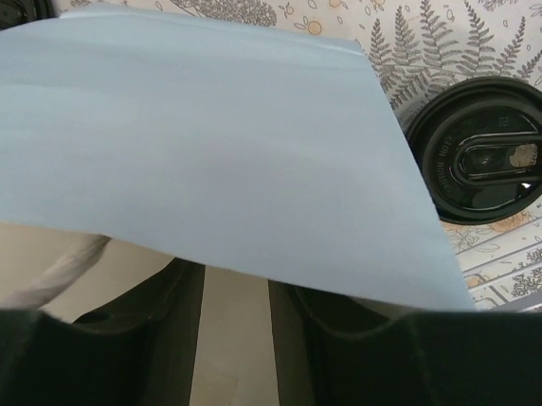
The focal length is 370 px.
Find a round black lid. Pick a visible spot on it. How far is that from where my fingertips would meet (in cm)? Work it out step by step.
Where the fingertips would meet: at (235, 249), depth ≈ 14.9 cm
Round black lid: at (476, 138), depth ≈ 20.8 cm
Forward = object depth - fingertip depth = 20.8 - 14.9 = 5.9 cm
Right of the fingertips ≈ 13.5 cm
Down from the fingertips ≈ -5.5 cm
Straight-line distance = sqrt(forward^2 + right^2 + down^2) = sqrt(5.9^2 + 13.5^2 + (-5.5)^2) = 15.7 cm
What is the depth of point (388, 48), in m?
0.297
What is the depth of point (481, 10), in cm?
27.7
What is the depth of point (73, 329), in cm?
4.1
